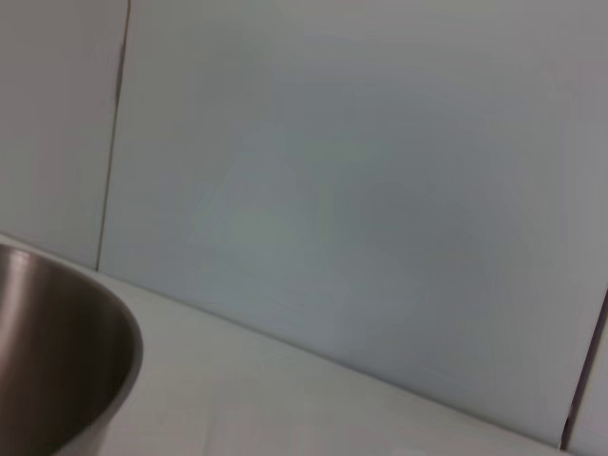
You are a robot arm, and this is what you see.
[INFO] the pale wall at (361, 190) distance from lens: 41 cm.
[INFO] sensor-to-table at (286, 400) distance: 37 cm.
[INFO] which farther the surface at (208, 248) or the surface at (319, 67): The surface at (208, 248).
